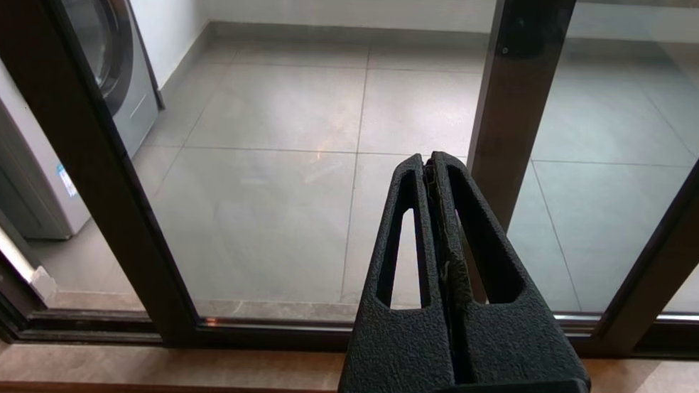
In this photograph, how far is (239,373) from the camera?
3.196ft

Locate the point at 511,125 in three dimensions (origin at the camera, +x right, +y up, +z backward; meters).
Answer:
(0.209, 0.093, -0.578)

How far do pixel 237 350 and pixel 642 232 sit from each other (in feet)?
2.69

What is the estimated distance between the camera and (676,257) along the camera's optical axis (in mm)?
697

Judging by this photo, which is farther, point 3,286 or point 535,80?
point 3,286

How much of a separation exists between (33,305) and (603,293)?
1.20 m

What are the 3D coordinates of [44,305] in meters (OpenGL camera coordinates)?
(-0.687, -0.246, -1.099)

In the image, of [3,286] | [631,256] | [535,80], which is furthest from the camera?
[3,286]

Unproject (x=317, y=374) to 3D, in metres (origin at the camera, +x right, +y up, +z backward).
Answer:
(-0.065, -0.369, -0.969)

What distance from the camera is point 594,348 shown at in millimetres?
917

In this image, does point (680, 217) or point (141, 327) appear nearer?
point (680, 217)

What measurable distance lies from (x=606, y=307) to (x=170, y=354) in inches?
35.42

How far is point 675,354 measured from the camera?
3.014 feet

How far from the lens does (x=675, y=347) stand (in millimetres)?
921

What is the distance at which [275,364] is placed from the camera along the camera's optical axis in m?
0.99

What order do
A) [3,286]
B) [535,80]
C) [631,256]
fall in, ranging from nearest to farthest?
1. [535,80]
2. [631,256]
3. [3,286]

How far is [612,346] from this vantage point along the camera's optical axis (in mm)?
907

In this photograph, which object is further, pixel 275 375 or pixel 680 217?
pixel 275 375

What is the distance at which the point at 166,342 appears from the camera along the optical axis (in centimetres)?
102.3

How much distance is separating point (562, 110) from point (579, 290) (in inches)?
16.84

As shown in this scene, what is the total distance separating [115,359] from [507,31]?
3.246 ft

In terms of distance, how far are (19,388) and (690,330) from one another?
137.3 centimetres

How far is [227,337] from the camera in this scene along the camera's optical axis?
1001mm
